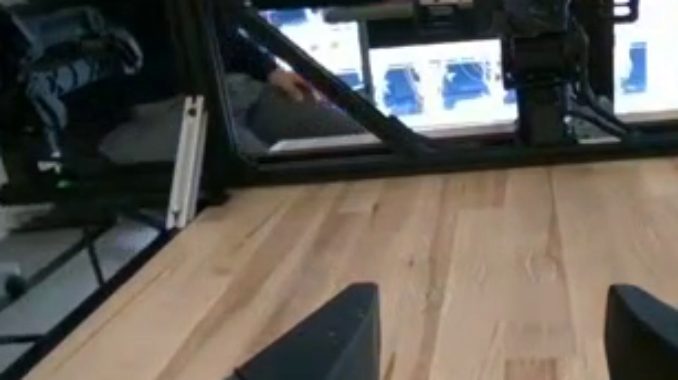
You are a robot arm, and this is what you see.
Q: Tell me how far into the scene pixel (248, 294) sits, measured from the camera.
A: It's roughly 21.9 inches from the lens.
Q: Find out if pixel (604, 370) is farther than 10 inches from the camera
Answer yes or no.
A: yes
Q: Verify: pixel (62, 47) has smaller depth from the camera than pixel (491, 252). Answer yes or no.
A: no
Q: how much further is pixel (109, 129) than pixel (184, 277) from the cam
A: Pixel (109, 129) is 12.6 inches farther back.
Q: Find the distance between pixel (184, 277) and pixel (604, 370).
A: About 13.9 inches apart.
